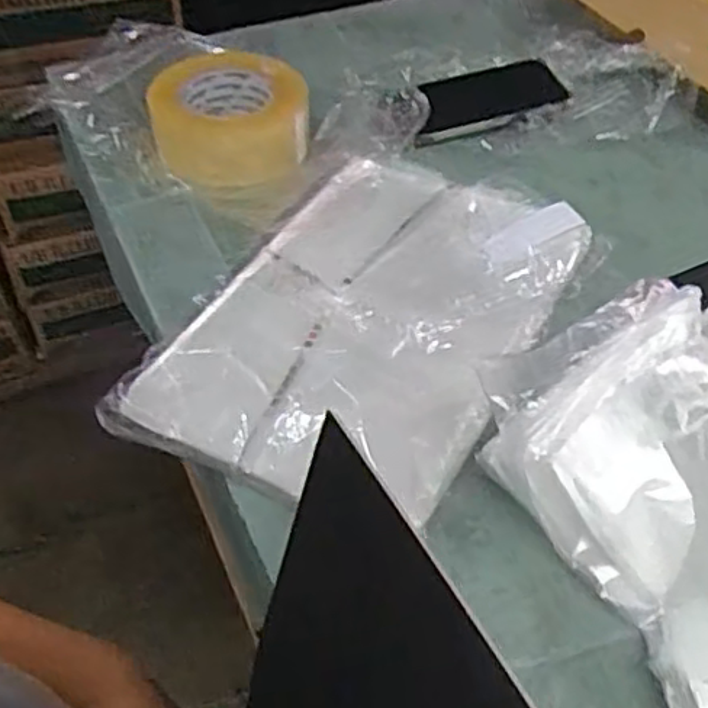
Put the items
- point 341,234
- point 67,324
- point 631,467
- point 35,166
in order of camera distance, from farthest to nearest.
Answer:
point 67,324 > point 35,166 > point 341,234 > point 631,467

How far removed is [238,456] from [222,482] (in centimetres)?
2.0

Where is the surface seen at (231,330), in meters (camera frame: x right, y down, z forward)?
(-0.089, -0.017, 0.619)

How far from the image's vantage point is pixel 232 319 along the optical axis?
2.055 ft

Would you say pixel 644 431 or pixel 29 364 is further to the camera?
pixel 29 364

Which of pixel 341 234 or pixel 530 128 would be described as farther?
pixel 530 128

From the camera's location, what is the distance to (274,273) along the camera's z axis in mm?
665

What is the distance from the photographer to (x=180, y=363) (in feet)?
1.938

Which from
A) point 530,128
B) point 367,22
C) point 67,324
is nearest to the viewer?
point 530,128

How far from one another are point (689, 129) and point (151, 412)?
21.60 inches

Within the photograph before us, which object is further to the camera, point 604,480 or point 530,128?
point 530,128

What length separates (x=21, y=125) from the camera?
4.443 ft

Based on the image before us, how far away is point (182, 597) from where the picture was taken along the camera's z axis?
166.0 cm

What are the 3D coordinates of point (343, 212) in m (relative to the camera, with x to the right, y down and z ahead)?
(-0.008, -0.116, 0.700)

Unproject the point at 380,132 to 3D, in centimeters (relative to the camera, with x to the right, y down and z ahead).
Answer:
(2.5, -19.5, 75.2)

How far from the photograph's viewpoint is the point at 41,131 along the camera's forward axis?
1357 millimetres

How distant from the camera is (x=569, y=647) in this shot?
464 millimetres

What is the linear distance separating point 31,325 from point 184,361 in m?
1.194

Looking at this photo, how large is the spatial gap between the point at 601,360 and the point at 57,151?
114.3 centimetres

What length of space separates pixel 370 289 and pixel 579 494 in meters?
0.249

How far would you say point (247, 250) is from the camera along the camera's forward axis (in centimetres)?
69.1

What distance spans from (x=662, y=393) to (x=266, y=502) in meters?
0.255

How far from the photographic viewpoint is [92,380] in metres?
1.769
